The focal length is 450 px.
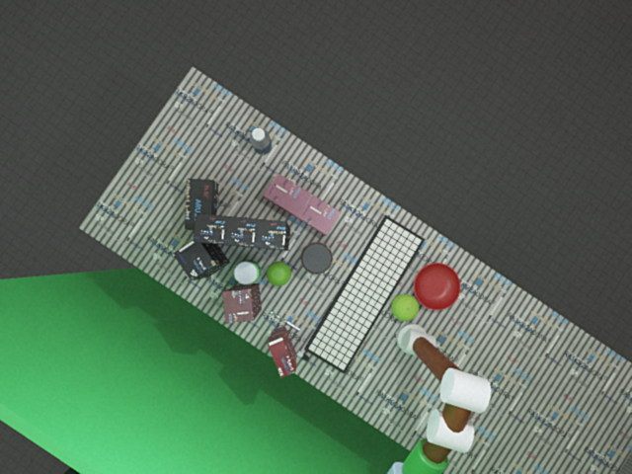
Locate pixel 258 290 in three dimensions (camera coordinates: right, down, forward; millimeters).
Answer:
(-154, 144, 1210)

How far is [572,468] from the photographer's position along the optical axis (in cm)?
125.9

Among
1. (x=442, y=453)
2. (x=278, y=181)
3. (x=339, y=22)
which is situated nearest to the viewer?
(x=442, y=453)

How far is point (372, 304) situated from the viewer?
1.243 m

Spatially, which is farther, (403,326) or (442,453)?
(403,326)

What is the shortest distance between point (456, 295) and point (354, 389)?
383 millimetres

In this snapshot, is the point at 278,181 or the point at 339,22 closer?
the point at 278,181

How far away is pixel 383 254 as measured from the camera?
1248 mm

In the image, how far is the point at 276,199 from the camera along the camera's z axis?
3.932 ft

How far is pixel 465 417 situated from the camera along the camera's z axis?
0.818 m

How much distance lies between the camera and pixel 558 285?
2.124 meters

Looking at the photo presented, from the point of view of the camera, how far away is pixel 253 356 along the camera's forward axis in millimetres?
1811

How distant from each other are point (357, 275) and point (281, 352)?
31.1 cm

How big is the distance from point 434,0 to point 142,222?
69.20 inches

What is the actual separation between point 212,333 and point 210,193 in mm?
774

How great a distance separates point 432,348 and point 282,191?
541mm

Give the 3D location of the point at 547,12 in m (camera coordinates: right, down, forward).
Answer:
(1.111, -1.078, 2.170)

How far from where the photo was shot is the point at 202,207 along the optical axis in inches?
46.37

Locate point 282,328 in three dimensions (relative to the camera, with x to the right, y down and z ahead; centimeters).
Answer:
(-8.8, 24.4, 120.7)

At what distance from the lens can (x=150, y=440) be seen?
856mm

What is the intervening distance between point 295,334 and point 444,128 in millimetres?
1354

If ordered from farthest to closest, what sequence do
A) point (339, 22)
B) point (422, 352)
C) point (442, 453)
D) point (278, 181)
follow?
point (339, 22), point (278, 181), point (422, 352), point (442, 453)
